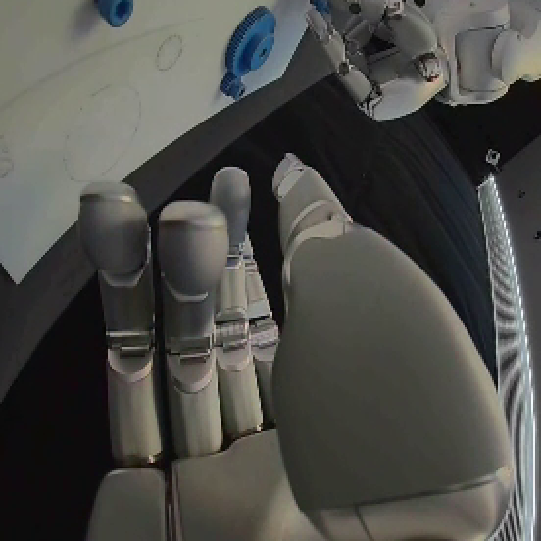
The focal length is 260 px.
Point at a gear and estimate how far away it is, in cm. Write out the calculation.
Location: (251, 42)
Opposite edges: (225, 95), (267, 11)
Apparent span = √((267 − 225)² + (95 − 11)²) = 94 px
Physical span ≈ 7.7 cm
Distance from the camera = focal length × physical span ÷ apparent span = 260 × 7.7 ÷ 94 = 21.3 cm
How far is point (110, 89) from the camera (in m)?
0.12
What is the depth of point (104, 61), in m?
0.10
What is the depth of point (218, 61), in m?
0.20
